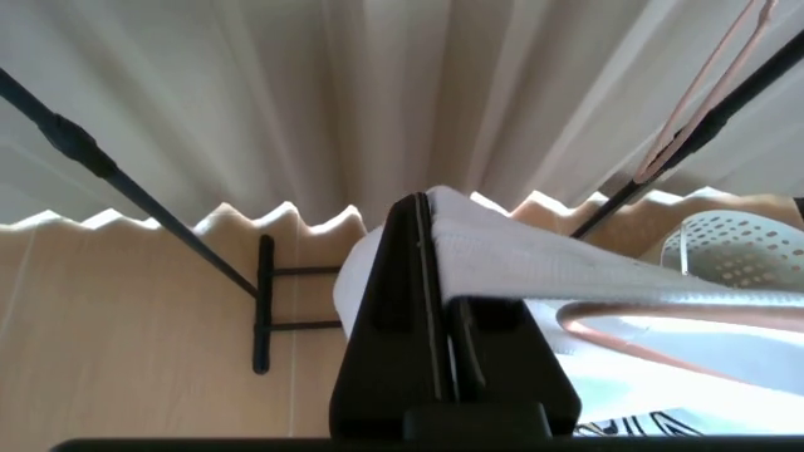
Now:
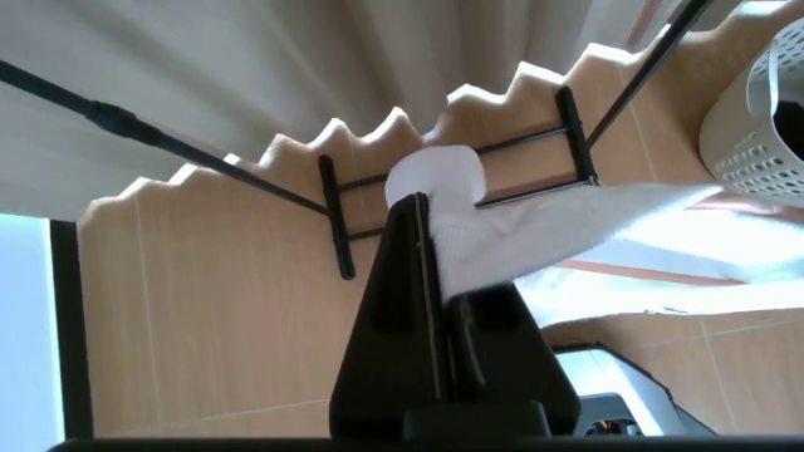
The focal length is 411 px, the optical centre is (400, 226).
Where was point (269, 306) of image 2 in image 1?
[155, 391]
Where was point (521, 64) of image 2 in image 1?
[474, 194]
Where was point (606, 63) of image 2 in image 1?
[545, 211]
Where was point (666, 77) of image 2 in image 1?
[593, 234]
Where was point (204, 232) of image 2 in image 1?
[103, 289]
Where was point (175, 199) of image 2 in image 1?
[82, 244]
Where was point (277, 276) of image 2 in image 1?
[176, 356]
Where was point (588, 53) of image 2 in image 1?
[531, 199]
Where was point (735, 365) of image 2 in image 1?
out of view
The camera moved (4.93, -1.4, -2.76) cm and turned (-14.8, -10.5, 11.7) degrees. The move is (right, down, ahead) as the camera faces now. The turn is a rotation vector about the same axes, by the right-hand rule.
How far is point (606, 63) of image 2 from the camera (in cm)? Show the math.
Match in image 1: (545, 211)
Lens distortion: small
Without the rotation = (545, 211) rotated by (14.8, 10.5, -11.7) degrees = (629, 52)
Shift in x = 629 − 606 = 23 px
Pixels from centre = 629 − 400 = 229 px
Depth = (focal length × move right − pixels from centre × move ahead) / shift = (411 × 4.93 − 229 × (-2.76)) / 23 = (2026.23 − (-632.04)) / 23 = 2658.27 / 23 = 115.6 cm
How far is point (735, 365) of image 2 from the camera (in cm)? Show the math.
Match in image 1: out of view, so can't triangulate
Estimated depth ≈ 102.0 cm
